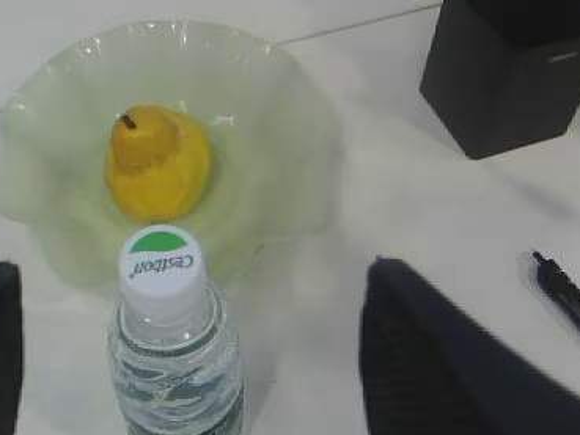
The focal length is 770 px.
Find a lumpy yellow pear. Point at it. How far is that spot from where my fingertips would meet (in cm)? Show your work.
Where the fingertips would meet: at (192, 314), depth ~ 12.0 cm
Lumpy yellow pear: at (161, 149), depth ~ 45.4 cm
Ahead = object depth - fingertip depth = 45.4 - 12.0 = 33.4 cm
Right of the fingertips ~ -1.2 cm
Down from the fingertips ~ -0.9 cm
Distance = sqrt(ahead**2 + right**2 + down**2) = sqrt(33.4**2 + (-1.2)**2 + (-0.9)**2) = 33.4 cm
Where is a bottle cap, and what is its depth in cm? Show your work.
Position in the image: (164, 275)
Opposite edges: (162, 225), (162, 321)
Size in the image = 321 - 225 = 96 px
Real size ~ 3.4 cm
Depth = focal length * real size / size in the image = 770 * 3.4 / 96 = 27.3 cm
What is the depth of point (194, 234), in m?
0.493
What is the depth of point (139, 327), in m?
0.291
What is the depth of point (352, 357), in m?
0.437
